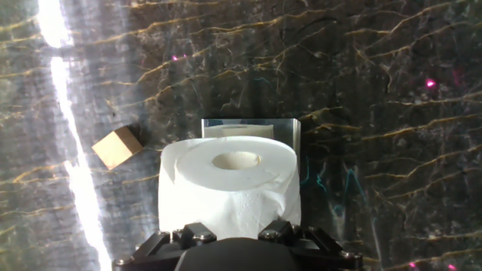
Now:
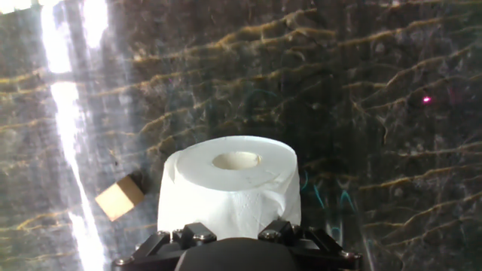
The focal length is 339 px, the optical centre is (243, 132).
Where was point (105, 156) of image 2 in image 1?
[102, 106]
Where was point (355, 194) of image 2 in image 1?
[357, 144]
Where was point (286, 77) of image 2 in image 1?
[288, 24]
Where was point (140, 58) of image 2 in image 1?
[137, 4]
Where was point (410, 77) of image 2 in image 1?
[415, 24]
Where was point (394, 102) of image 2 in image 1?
[398, 50]
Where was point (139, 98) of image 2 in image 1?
[136, 46]
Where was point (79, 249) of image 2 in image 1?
[76, 203]
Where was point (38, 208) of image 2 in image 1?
[34, 161]
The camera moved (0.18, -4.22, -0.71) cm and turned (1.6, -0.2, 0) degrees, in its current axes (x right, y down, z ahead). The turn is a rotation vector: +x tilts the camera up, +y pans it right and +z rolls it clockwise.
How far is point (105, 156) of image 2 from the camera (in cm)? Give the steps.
In image 1: (102, 106)
Lens distortion: small
Corrected for the turn = (102, 106) rotated by (-1.6, 0.2, 0) degrees = (104, 116)
Shift in y = 116 - 156 = -40 px
Pixels from centre = 116 - 132 = -16 px
Depth = (focal length * move down - pixels from centre * move ahead) / shift = (339 * (-4.22) - (-16) * (-0.71)) / (-40) = (-1430.58 - 11.36) / (-40) = -1441.94 / (-40) = 36.0 cm
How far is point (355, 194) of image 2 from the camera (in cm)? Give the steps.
In image 1: (357, 144)
Lens distortion: small
Corrected for the turn = (357, 144) rotated by (-1.6, 0.2, 0) degrees = (358, 154)
Shift in y = 154 - 194 = -40 px
Pixels from centre = 154 - 132 = 22 px
Depth = (focal length * move down - pixels from centre * move ahead) / shift = (339 * (-4.22) - 22 * (-0.71)) / (-40) = (-1430.58 - (-15.62)) / (-40) = -1414.96 / (-40) = 35.4 cm
